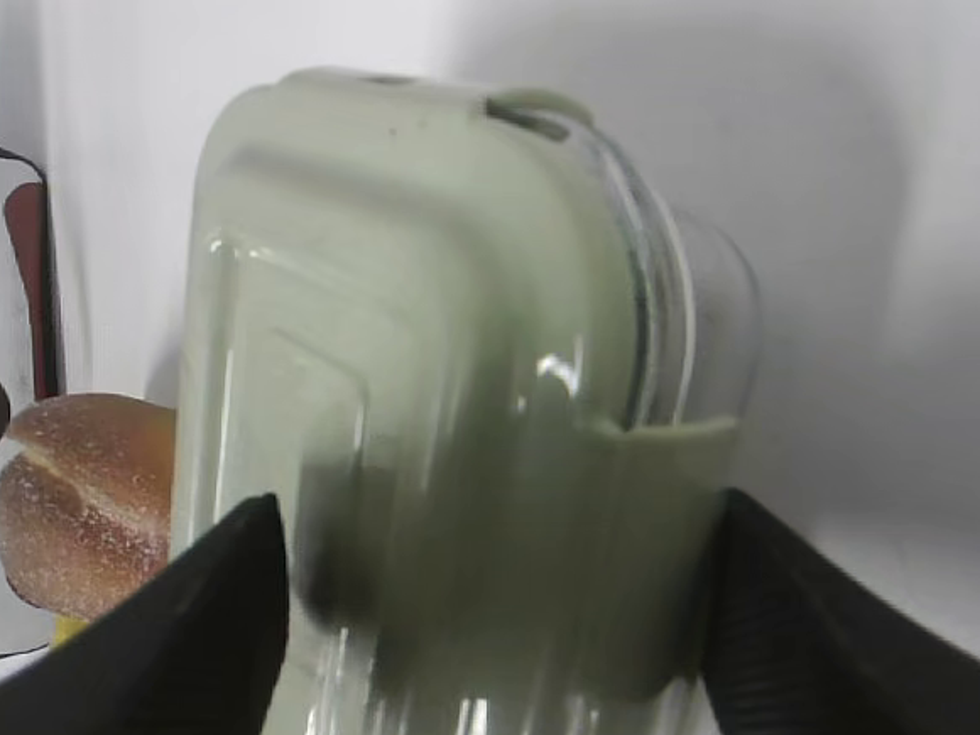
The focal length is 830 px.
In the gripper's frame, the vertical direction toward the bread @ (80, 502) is down.
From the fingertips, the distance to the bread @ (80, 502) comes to 0.169 m.
